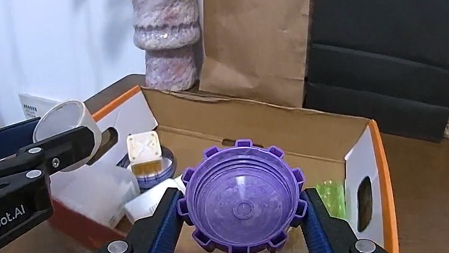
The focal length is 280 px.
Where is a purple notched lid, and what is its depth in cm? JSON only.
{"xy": [241, 202], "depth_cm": 11.6}
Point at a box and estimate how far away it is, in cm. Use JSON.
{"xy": [339, 148], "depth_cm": 33.6}
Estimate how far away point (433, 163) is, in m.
0.337
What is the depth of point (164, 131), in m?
0.404
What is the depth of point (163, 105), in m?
0.390
